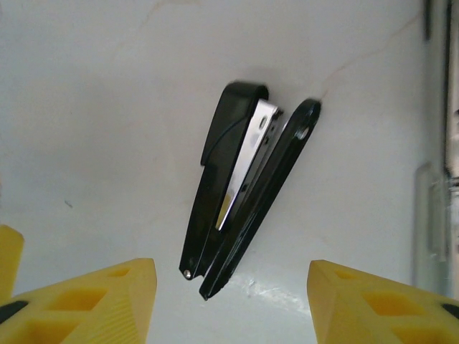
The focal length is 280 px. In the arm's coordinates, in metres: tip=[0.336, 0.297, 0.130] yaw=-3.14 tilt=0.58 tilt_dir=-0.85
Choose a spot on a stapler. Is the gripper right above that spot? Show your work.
Stapler: at (240, 186)
Going straight down, the gripper lands at: (294, 213)
Gap right in the image ≈ -0.032 m
Gap up in the image ≈ 0.019 m
Image right, in the arm's axes = (cos(yaw), sin(yaw)) = (cos(-3.14), sin(-3.14)) = (-1.000, -0.002)
Image up, in the arm's axes = (-sin(yaw), cos(yaw)) = (0.002, -1.000)
Move = gap right × image right + gap up × image up = -0.032 × (-1.000, -0.002) + 0.019 × (0.002, -1.000) = (0.032, -0.019) m
Goal = tip + move = (0.336, 0.297) + (0.032, -0.019) = (0.368, 0.278) m
Distance to move = √(0.032² + (-0.019)²) = 0.037 m
Lined up (within 0.02 m)? 0.037 ≥ 0.02, so no
